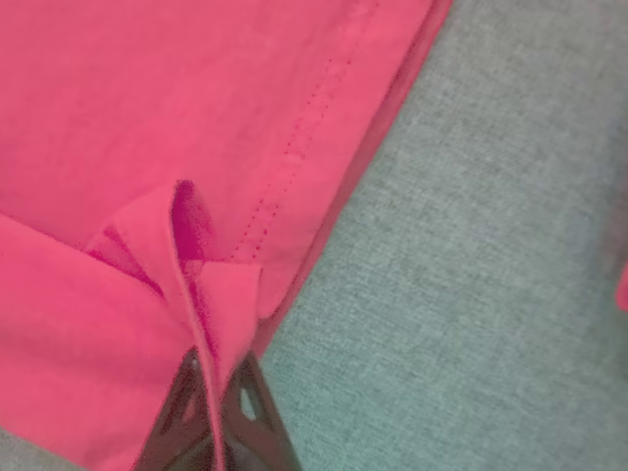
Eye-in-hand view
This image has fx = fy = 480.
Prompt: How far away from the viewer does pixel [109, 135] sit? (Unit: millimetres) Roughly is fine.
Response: 127

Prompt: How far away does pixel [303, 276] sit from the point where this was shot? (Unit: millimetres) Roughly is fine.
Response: 132

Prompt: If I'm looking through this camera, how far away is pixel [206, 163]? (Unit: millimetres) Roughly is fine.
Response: 129

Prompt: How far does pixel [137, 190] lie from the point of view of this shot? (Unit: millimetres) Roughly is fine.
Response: 127

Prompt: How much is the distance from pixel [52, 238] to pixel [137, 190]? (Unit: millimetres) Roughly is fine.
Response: 26

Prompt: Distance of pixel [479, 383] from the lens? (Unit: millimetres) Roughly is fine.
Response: 138

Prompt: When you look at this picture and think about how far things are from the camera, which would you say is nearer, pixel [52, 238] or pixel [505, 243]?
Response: pixel [52, 238]

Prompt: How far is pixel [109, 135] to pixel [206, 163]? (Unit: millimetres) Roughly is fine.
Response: 27

